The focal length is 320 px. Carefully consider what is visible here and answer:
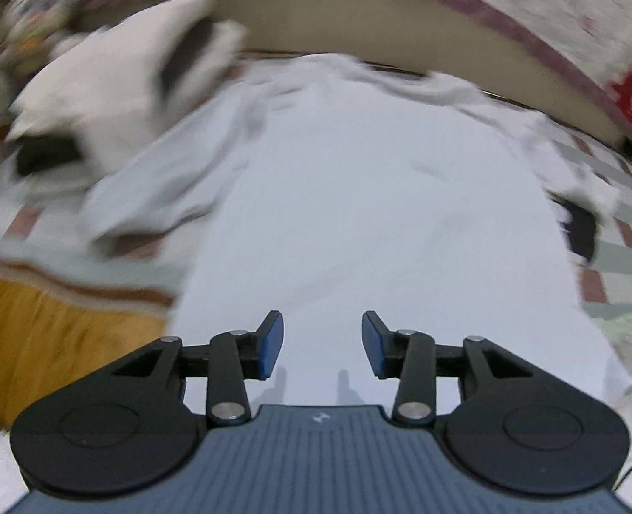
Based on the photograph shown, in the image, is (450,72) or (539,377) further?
(450,72)

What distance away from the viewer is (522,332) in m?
0.28

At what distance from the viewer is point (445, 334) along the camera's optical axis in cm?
28.2

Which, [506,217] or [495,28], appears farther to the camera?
[495,28]

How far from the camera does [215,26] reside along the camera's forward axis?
1.492 ft

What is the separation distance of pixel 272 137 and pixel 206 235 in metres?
0.17

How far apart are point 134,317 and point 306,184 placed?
0.24m

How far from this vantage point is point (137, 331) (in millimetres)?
277

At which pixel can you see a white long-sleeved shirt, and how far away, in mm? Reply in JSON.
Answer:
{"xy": [358, 203], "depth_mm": 358}

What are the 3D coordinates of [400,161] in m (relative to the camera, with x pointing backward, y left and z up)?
(-0.400, -0.112, 0.126)

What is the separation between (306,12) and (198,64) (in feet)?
0.88

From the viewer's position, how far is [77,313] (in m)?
0.28

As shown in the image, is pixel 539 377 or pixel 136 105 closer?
pixel 539 377

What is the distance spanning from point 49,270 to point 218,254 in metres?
0.24

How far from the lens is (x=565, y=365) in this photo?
258 millimetres

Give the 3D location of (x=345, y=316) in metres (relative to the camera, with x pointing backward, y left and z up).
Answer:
(-0.287, -0.027, -0.054)

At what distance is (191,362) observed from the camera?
9.2 cm

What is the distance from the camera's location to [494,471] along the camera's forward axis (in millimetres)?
40
